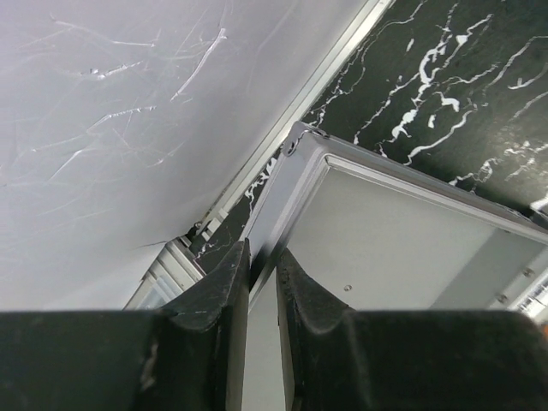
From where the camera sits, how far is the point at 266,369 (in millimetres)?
225

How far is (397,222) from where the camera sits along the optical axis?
0.691 ft

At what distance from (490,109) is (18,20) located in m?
0.317

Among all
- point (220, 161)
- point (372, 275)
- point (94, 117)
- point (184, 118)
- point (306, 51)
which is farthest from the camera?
point (220, 161)

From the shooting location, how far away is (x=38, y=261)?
27.2 cm

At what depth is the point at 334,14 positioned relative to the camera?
0.296 metres

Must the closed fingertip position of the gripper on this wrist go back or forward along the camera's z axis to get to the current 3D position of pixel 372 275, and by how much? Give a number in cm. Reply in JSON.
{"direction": "forward", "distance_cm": 7.7}

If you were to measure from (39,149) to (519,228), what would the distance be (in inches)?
11.05

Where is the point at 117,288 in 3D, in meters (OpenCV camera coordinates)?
(-0.208, 0.111, 0.464)

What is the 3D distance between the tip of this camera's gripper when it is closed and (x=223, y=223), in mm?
283

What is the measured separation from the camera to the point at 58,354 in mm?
31

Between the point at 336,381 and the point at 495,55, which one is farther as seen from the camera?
the point at 495,55

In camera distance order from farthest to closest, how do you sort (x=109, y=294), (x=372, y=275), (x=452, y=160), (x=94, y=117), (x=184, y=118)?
(x=109, y=294), (x=452, y=160), (x=184, y=118), (x=372, y=275), (x=94, y=117)

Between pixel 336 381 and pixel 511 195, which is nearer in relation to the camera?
pixel 336 381

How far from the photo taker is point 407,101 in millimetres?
301

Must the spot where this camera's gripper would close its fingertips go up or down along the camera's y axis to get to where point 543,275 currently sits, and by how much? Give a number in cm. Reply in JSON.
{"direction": "down", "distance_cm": 2.2}

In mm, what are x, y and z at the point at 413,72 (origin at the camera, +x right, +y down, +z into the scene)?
(129, -120, 295)

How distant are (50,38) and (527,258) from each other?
29.2cm

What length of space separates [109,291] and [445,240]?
0.412 metres

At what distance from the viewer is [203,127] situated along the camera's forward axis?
11.62 inches

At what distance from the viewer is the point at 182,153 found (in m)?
0.306

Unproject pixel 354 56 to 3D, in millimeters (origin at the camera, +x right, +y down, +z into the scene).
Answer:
(82, -143, 315)

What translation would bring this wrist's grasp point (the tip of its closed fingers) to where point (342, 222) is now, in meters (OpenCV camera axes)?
(0.046, -0.010, 0.049)

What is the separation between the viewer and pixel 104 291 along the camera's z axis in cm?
43.7

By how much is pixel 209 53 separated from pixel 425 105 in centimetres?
19.3

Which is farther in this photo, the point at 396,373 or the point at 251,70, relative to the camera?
the point at 251,70

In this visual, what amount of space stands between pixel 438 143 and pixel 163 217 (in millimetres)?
295
